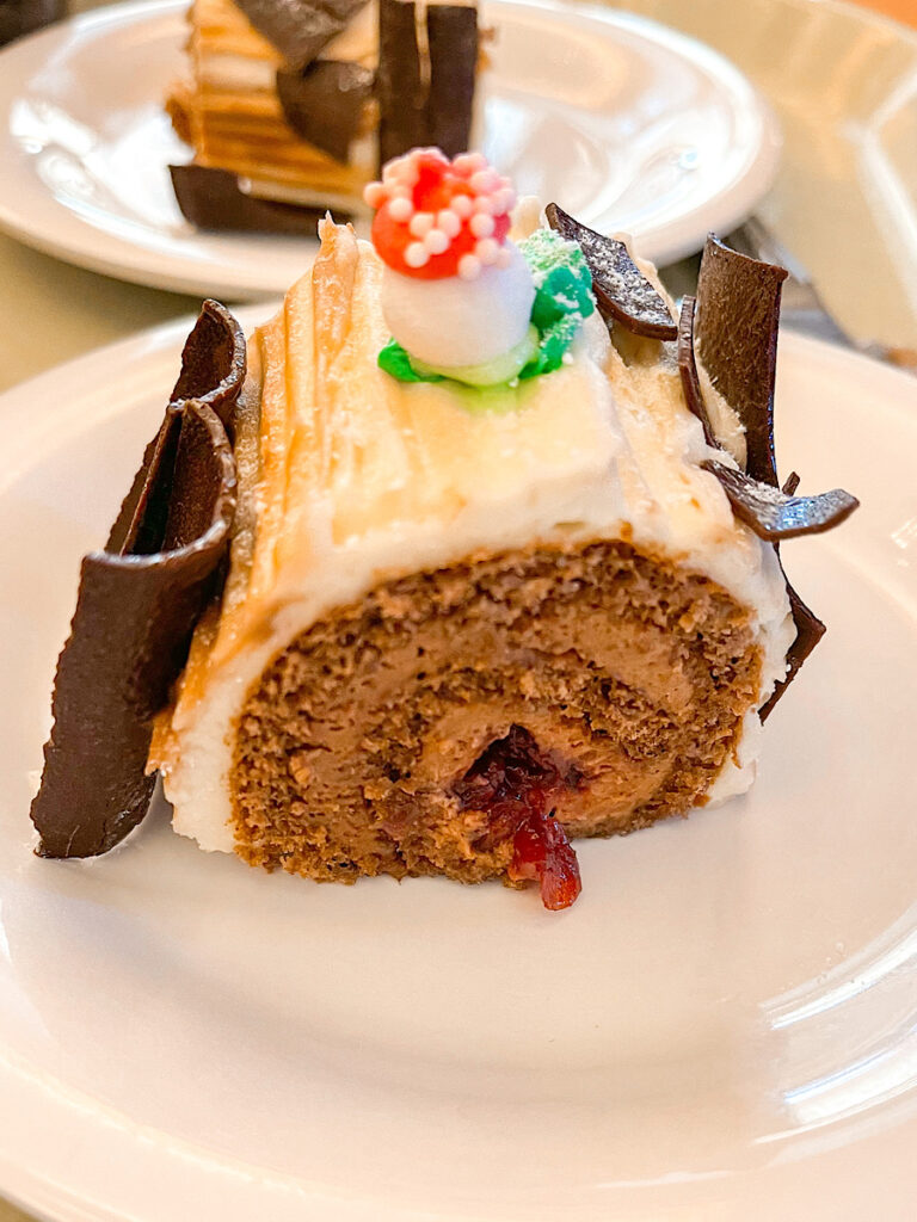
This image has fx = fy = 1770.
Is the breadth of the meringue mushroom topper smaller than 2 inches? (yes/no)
Yes
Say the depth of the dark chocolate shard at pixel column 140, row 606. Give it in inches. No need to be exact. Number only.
8
